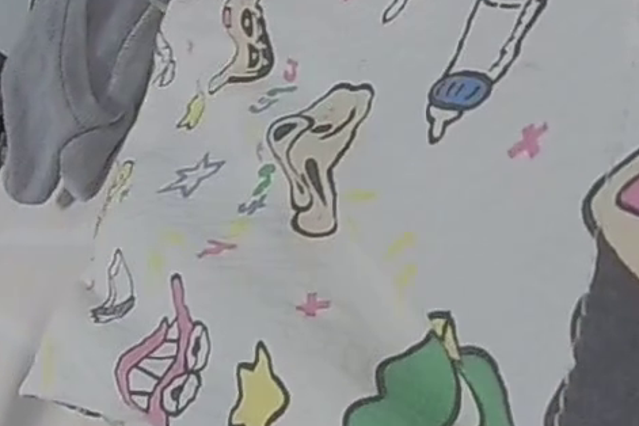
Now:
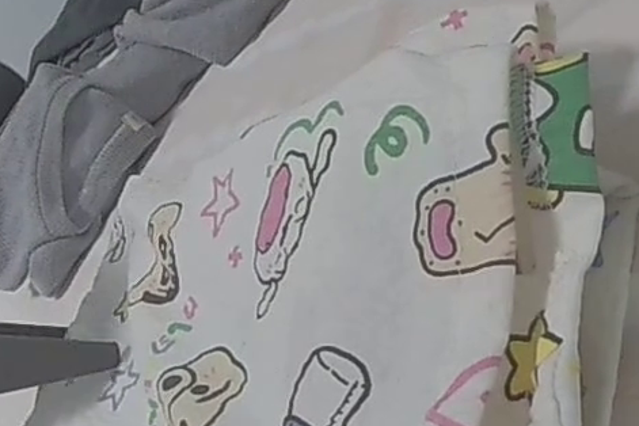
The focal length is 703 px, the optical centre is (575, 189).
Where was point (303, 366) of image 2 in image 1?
[467, 20]
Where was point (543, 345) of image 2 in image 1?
out of view
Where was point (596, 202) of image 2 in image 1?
out of view
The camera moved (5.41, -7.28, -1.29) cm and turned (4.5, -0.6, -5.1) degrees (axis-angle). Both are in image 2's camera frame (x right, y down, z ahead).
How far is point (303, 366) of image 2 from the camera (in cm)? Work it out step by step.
In image 1: (467, 20)
Lens distortion: too large to triangulate
Depth: about 17.4 cm
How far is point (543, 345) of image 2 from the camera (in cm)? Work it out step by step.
In image 1: out of view, so can't triangulate
Depth: about 15.0 cm
